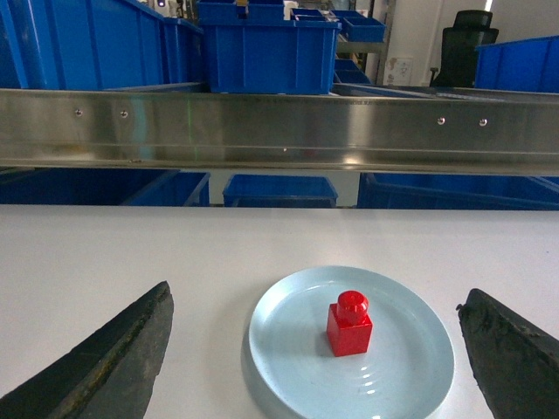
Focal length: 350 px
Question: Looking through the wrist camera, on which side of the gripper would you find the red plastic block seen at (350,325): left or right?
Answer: right

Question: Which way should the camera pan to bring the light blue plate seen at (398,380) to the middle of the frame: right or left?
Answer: right

